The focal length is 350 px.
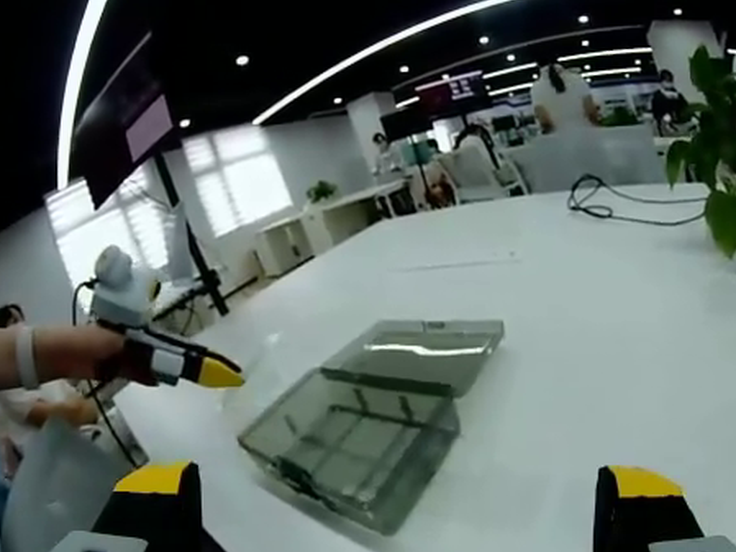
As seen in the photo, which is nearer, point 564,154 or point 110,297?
point 110,297

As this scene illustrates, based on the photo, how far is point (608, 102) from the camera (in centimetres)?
429.5

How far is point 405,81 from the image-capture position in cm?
563.9

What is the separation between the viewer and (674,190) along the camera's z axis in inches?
25.76

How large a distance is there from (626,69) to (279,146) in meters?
6.26

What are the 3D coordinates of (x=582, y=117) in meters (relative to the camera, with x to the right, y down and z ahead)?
(1.365, -1.101, 1.794)

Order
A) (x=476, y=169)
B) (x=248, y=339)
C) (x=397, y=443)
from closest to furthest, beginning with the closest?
(x=397, y=443)
(x=248, y=339)
(x=476, y=169)

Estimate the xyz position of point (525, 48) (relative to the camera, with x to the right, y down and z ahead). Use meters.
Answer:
(2.547, -4.047, 4.592)

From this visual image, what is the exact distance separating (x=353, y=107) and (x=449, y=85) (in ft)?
12.70

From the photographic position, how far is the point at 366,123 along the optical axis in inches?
233.76

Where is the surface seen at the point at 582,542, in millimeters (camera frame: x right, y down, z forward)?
(120, 149, 124)

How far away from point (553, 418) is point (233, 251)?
5.27 m

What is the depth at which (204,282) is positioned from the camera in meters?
1.07

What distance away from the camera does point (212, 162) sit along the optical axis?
4836mm

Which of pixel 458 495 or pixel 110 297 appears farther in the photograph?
pixel 110 297

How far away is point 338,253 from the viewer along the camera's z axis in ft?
3.78

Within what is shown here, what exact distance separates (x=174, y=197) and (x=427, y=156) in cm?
336.8

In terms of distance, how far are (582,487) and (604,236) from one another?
1.707ft

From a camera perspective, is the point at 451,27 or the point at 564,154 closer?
the point at 564,154

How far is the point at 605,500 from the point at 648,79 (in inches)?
261.78

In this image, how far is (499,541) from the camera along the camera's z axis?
0.496ft

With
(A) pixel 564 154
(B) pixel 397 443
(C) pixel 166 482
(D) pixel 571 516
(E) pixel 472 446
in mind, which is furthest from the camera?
(A) pixel 564 154

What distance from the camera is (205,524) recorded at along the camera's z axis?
23.0 centimetres
